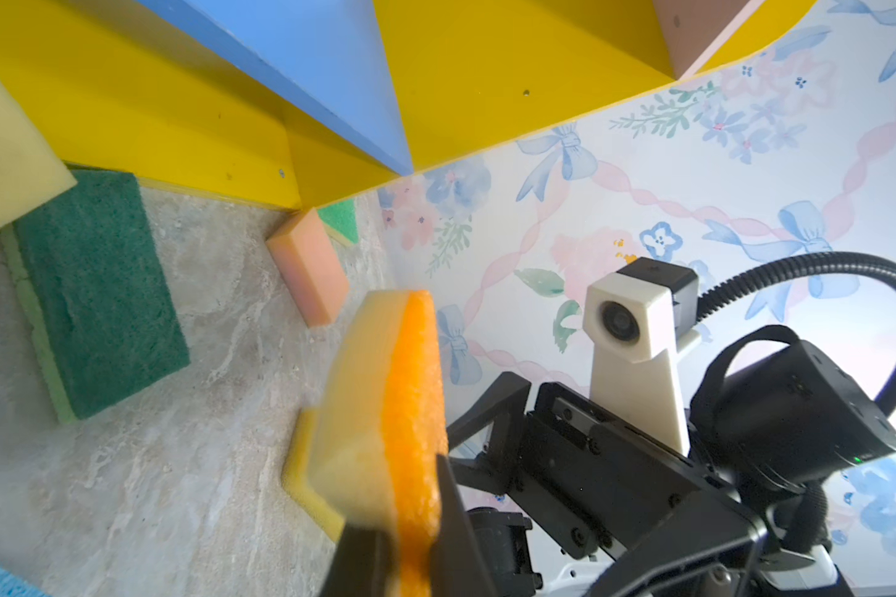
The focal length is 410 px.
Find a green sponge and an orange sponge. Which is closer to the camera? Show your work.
Green sponge: at (87, 272), depth ≈ 21.4 cm
Orange sponge: at (301, 247), depth ≈ 40.7 cm
Compare the depths: 21.4 < 40.7
Closer to the camera: green sponge
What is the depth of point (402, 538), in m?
0.068
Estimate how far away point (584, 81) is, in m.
0.389
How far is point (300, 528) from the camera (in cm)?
34.4
